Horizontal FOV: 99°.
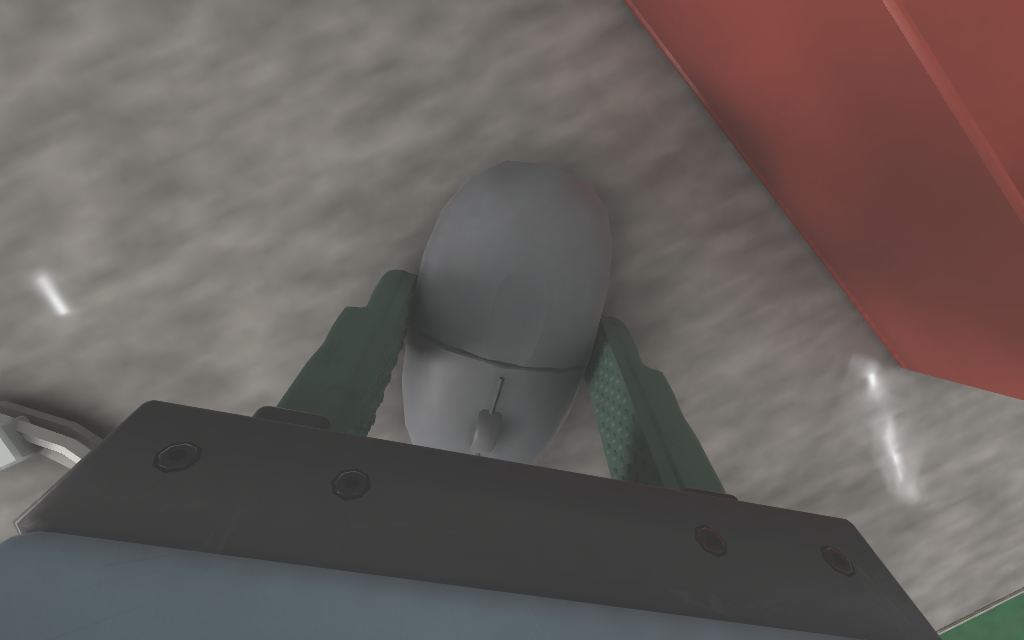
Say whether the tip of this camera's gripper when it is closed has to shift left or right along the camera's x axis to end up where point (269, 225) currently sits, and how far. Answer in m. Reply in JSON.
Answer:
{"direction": "left", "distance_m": 0.079}

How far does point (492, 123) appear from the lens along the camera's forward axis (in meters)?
0.151

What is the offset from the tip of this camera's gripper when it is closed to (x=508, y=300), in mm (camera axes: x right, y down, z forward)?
(2, -5, -32)

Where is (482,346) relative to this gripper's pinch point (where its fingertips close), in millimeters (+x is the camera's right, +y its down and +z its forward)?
(-5, 8, -29)

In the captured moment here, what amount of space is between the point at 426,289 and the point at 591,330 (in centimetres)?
5.2

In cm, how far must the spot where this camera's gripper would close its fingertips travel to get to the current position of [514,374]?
3.1

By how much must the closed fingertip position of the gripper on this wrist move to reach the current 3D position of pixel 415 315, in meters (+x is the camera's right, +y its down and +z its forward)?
(-0.027, -0.001, -0.017)

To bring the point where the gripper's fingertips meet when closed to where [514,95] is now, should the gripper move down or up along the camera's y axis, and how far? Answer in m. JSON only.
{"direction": "up", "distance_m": 0.077}

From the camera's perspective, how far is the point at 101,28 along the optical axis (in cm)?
13.5

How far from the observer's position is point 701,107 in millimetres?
158

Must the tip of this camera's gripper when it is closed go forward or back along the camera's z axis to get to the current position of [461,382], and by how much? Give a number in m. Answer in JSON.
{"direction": "back", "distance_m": 0.024}

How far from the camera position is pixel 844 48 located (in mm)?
103

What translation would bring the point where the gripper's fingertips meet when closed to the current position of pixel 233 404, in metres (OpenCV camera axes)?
(-0.096, 0.030, 0.004)

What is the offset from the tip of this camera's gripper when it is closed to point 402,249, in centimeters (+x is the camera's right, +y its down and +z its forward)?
(-3.6, -2.5, 0.2)

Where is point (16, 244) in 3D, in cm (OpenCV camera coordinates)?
(-16.0, -2.4, 14.1)

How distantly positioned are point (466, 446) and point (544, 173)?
87mm

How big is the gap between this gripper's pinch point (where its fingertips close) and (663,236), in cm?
6.8

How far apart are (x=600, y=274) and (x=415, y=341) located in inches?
2.34

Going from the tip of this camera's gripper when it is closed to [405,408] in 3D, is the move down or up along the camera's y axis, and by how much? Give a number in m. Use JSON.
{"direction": "down", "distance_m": 0.030}

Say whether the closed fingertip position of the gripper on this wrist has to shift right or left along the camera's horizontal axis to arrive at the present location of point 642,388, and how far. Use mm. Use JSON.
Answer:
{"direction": "right", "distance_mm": 37}
